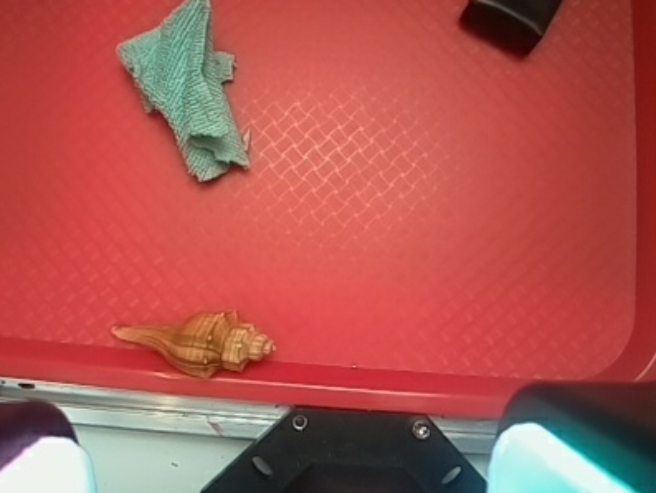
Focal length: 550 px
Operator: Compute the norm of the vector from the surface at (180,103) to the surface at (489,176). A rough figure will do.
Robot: Roughly 17 centimeters.
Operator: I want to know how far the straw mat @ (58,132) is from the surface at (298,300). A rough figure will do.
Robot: I can't see the straw mat here.
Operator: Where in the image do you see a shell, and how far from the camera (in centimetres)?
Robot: (200,341), 27 centimeters
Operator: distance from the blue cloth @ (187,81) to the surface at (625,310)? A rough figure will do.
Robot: 26 centimeters
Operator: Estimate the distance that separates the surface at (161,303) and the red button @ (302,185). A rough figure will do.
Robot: I don't see a red button.
